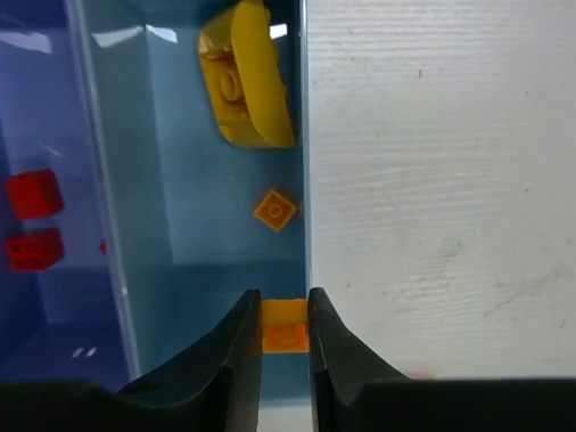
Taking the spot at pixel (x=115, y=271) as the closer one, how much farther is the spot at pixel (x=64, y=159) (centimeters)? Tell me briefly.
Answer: by 5.7 cm
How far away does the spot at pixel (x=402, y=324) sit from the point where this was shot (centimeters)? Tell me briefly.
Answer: 25.8 cm, roughly.
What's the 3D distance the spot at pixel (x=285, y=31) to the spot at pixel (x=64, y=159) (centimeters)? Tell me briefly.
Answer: The distance is about 12.4 cm.
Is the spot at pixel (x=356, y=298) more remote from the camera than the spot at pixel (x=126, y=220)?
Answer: Yes
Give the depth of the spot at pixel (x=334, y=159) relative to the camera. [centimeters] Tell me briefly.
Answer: That's 23.3 cm.
